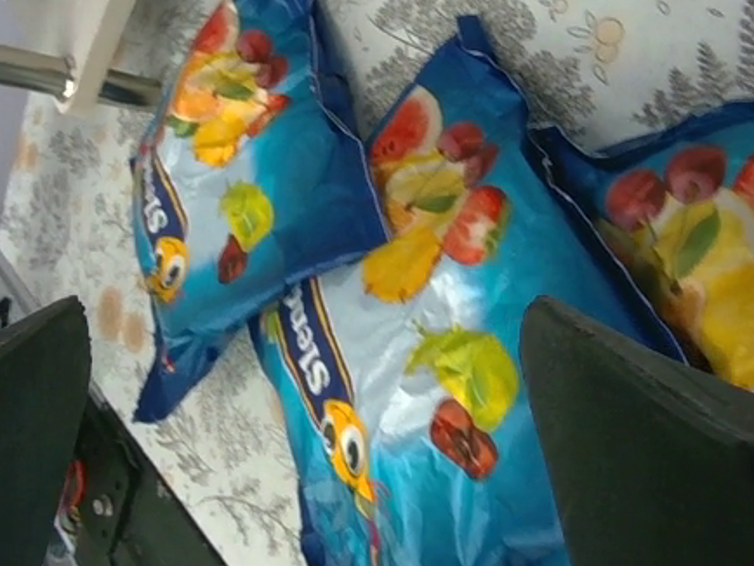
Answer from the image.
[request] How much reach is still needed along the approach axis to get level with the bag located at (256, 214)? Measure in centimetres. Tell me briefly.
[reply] 14.5 cm more.
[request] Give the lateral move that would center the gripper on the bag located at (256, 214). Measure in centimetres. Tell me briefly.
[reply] Should be 2.3 cm to the left.
